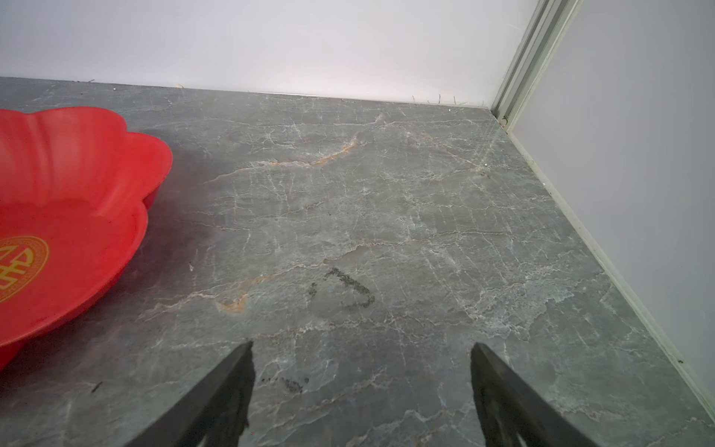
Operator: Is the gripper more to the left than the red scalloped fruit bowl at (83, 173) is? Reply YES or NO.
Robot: NO
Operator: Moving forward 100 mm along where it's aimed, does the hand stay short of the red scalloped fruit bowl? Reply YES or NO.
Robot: YES
